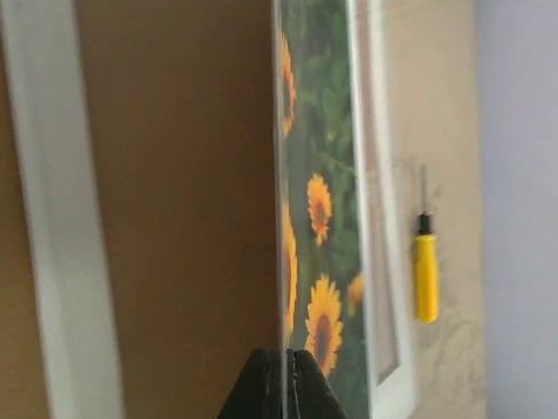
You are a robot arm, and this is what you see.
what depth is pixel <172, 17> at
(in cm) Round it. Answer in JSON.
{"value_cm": 21}
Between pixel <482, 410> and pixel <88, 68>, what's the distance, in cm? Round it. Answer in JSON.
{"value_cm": 61}
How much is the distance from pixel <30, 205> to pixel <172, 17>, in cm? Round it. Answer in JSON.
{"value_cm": 11}
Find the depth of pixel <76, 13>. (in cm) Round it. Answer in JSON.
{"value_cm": 17}
